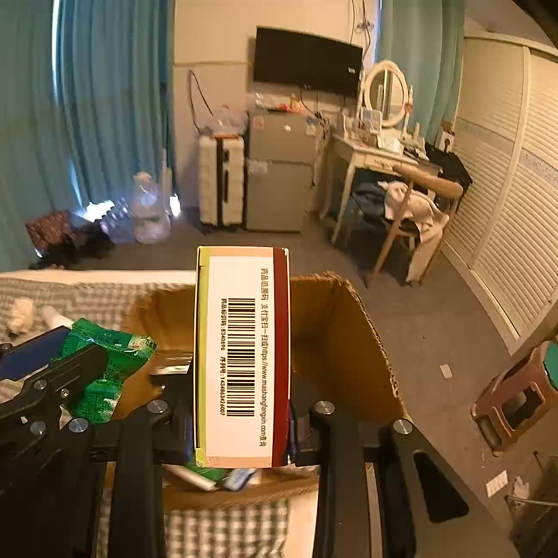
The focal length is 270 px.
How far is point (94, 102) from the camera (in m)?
1.430
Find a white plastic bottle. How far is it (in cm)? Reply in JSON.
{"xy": [146, 208], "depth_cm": 147.4}
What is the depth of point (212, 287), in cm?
9.0
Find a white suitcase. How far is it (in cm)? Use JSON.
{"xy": [220, 157], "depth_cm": 141.2}
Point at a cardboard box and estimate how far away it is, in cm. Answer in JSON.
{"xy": [337, 349], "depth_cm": 35.0}
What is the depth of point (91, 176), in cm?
184.1
